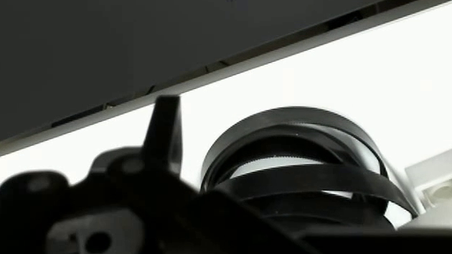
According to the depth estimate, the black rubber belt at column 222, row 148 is 52.3 centimeters from the camera.
